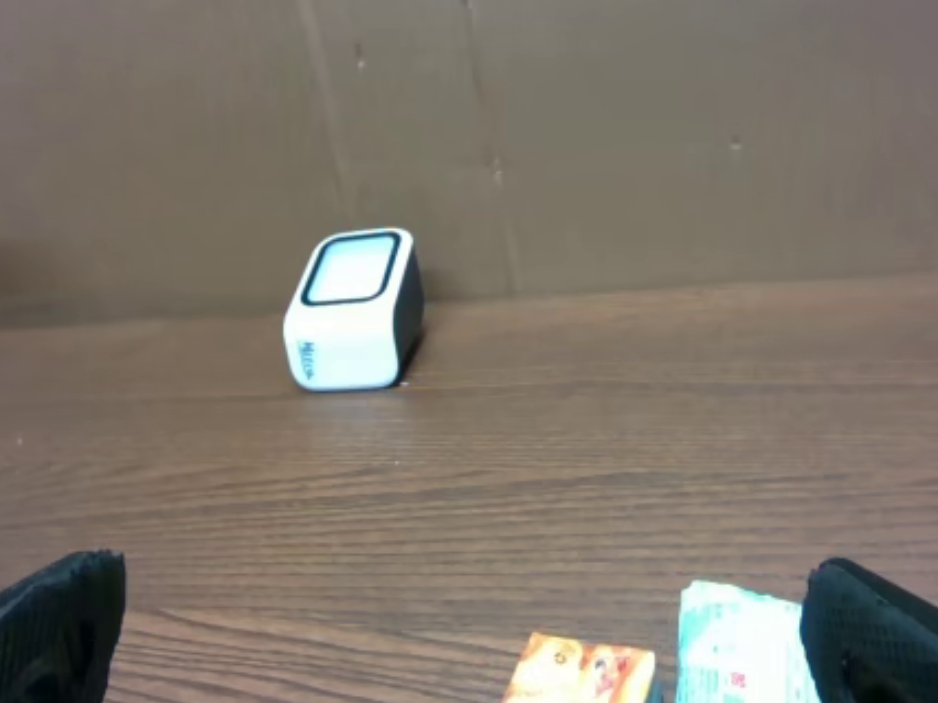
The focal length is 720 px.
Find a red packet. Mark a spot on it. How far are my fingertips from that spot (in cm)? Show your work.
Where the fingertips would meet: pixel (464, 592), depth ≈ 9.5 cm
Red packet: pixel (583, 686), depth ≈ 25.7 cm
Ahead = object depth - fingertip depth = 25.7 - 9.5 = 16.2 cm
Right of the fingertips ≈ 4.3 cm
Down from the fingertips ≈ 9.4 cm
Total distance = √(ahead² + right² + down²) = √(16.2² + 4.3² + 9.4²) = 19.2 cm
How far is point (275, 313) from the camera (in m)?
0.733
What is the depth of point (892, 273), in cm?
56.2
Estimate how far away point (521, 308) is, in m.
0.634
